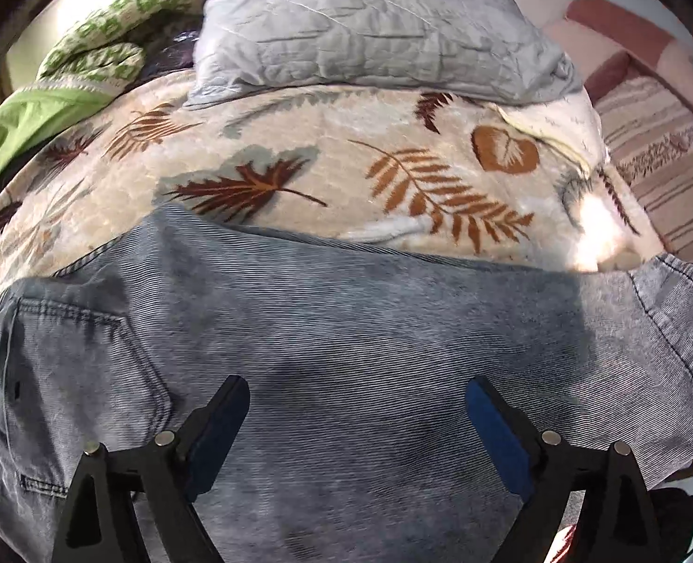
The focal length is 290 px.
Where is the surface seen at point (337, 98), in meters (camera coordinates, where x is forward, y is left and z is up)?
(0.318, 0.014, 0.239)

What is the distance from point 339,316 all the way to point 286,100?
31.0 cm

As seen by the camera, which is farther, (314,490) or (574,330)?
(574,330)

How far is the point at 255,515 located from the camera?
0.091 m

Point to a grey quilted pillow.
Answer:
[366, 35]

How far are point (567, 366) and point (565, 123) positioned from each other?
418 millimetres

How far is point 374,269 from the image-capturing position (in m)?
0.169

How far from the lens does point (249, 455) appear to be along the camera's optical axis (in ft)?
0.353

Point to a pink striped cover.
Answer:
(659, 156)

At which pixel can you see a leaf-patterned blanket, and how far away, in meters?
(309, 142), 0.257 meters

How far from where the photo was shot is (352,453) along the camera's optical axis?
4.49 inches

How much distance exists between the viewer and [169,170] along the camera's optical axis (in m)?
0.224

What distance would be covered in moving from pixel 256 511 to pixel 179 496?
7.1 cm

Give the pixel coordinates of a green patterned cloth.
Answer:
[94,54]

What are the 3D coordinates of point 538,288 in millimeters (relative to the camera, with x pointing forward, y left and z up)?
(169, -134, -3)

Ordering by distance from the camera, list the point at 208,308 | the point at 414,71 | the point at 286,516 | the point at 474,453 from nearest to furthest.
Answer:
the point at 286,516 → the point at 474,453 → the point at 208,308 → the point at 414,71

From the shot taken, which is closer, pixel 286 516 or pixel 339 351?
pixel 286 516

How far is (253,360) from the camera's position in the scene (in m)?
0.134

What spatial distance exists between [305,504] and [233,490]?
0.034m

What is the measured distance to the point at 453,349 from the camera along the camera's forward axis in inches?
5.72

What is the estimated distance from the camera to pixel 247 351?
0.136 meters
